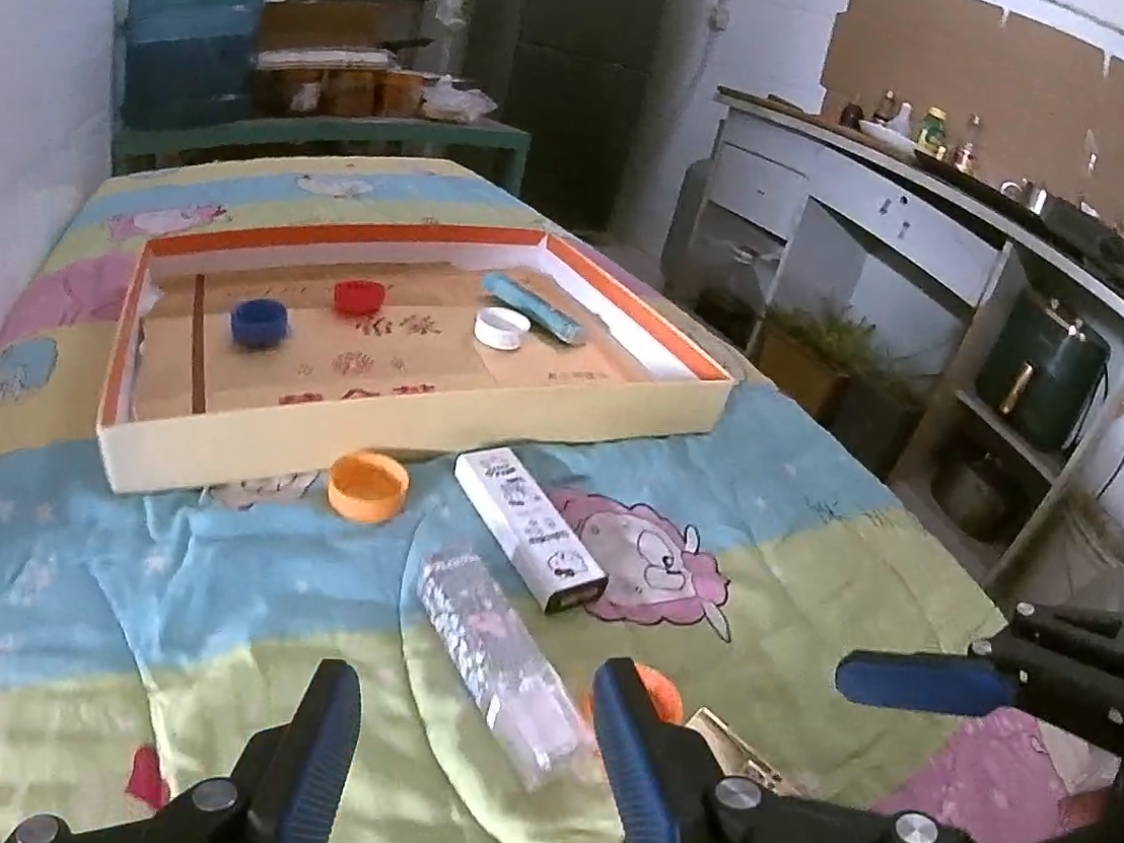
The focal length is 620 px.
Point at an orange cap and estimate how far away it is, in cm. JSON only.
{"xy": [366, 484], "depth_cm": 23.6}
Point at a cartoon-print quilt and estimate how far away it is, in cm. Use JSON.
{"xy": [84, 648], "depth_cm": 16.4}
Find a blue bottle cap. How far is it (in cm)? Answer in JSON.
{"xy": [260, 324], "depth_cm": 30.3}
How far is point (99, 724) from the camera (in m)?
0.15
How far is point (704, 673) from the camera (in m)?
0.20
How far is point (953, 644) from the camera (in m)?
0.23
